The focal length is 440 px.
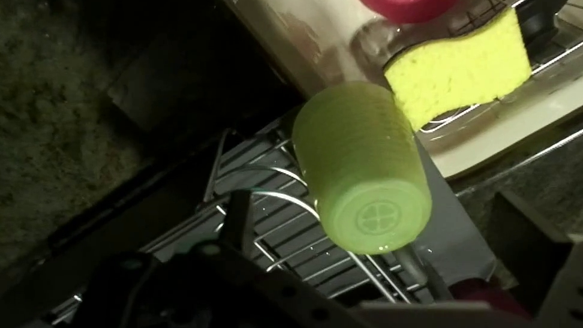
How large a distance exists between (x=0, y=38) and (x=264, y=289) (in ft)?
1.100

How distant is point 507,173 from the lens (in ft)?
1.264

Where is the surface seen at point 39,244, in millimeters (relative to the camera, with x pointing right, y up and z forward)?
(-249, -79, 432)

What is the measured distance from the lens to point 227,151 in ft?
1.108

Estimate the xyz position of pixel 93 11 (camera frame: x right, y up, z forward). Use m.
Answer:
(-0.142, 0.110, 0.313)

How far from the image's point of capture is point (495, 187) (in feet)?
1.289

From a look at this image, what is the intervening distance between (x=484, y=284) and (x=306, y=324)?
0.397 m

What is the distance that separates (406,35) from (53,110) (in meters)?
0.390

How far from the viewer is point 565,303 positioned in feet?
0.294

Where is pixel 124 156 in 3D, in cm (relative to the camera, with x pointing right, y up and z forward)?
(-14.4, 0.7, 37.7)

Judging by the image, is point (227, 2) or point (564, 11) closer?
point (227, 2)

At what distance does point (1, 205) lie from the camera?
1.335ft

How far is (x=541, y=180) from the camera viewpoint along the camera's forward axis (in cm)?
38.8

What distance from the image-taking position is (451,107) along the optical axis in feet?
1.339

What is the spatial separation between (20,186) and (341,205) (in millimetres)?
325

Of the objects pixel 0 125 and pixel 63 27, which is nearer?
pixel 63 27

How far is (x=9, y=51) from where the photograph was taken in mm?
329

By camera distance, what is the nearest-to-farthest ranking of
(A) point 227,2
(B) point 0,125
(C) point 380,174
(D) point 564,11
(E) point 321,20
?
(C) point 380,174
(A) point 227,2
(B) point 0,125
(D) point 564,11
(E) point 321,20

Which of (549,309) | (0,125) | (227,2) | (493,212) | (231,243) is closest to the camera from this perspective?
(549,309)

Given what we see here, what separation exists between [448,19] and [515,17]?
0.132 metres

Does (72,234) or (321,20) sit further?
(321,20)

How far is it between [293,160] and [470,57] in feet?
0.604

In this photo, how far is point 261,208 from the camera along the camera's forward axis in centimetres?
36.9
